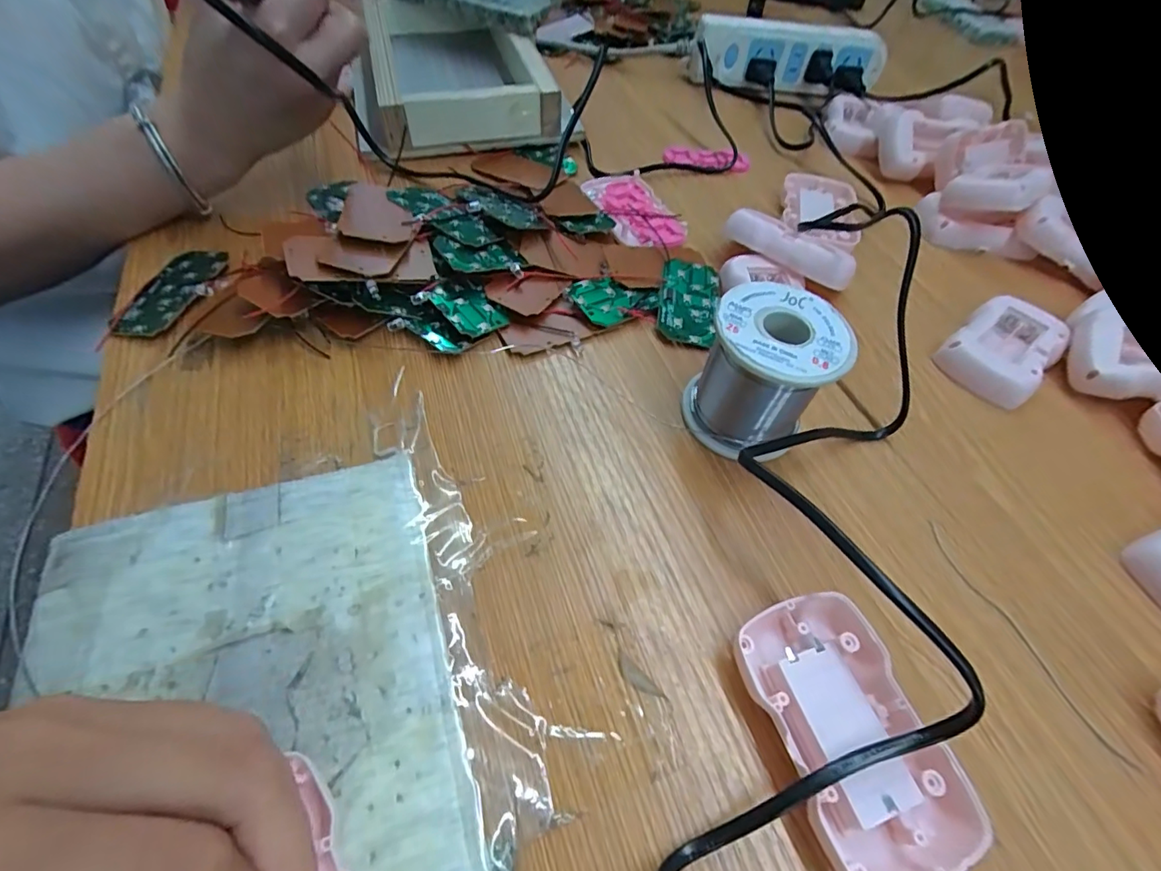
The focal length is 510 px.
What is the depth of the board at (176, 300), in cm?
29.3
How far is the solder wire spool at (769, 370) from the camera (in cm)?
25.2
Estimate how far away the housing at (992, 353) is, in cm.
31.5
